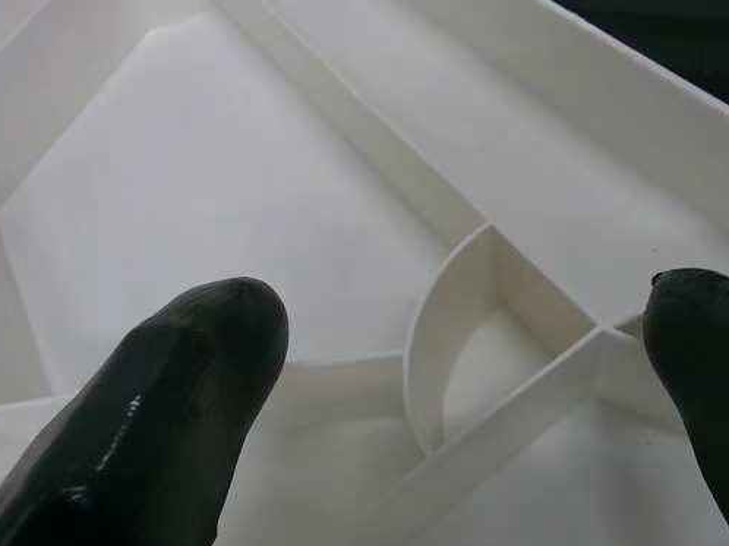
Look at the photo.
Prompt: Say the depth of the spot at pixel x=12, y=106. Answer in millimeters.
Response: Depth: 203 millimeters.

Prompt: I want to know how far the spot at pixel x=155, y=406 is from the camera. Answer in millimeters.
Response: The camera is 64 millimeters from the spot at pixel x=155, y=406.

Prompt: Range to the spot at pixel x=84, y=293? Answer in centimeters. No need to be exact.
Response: About 17 centimeters from the camera.

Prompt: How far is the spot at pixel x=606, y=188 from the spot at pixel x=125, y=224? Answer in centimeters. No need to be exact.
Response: It's about 14 centimeters.

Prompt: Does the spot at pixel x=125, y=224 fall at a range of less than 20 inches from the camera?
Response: yes

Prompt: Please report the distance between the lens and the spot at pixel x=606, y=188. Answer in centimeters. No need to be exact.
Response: Close to 15 centimeters.

